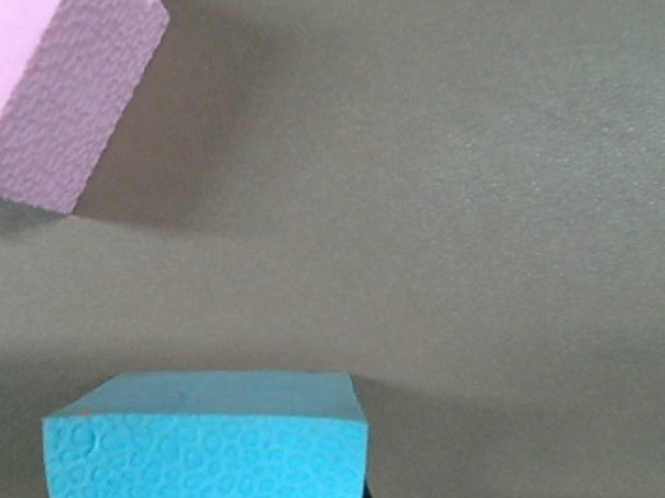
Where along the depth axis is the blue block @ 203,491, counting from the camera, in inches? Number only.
4.9
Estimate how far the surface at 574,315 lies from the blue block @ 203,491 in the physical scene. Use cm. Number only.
10.7
